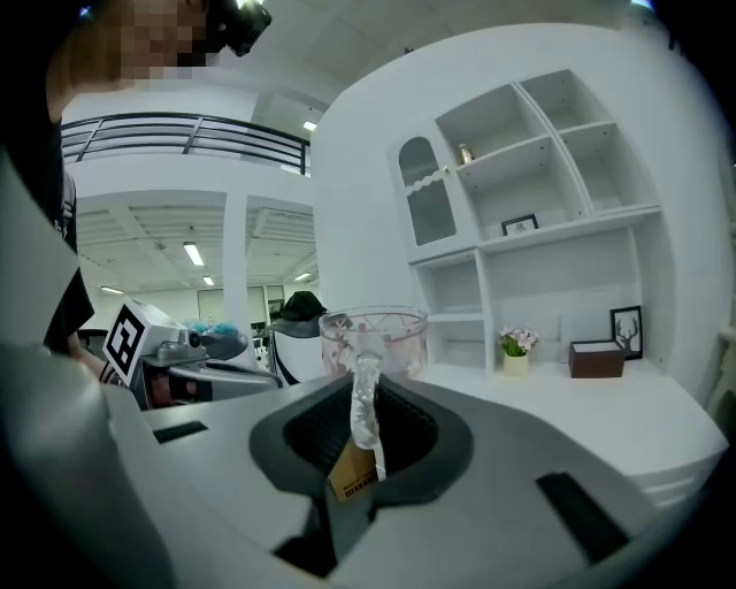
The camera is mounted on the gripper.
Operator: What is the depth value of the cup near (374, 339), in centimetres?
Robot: 11.4 cm
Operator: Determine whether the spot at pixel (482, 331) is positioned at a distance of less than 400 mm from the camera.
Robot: no
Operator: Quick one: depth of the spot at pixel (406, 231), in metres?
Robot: 0.749 m
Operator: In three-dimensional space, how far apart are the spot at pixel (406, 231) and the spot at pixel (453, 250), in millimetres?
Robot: 237 mm
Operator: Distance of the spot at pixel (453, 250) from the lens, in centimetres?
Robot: 60.5 cm
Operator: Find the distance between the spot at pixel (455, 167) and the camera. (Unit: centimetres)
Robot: 56.1 cm
